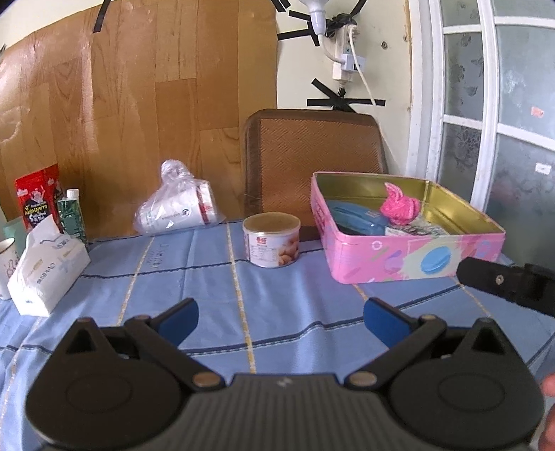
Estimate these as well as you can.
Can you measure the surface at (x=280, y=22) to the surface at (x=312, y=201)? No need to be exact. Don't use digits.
forty-two centimetres
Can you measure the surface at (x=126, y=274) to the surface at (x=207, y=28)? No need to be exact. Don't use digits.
fifty centimetres
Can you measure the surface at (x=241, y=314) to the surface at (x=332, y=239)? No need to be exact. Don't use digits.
fifteen centimetres
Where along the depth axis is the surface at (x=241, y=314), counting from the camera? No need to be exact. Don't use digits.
twenty-eight centimetres
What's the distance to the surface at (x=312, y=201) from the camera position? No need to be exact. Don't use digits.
fifty-two centimetres
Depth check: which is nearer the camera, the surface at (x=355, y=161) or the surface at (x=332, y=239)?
the surface at (x=332, y=239)
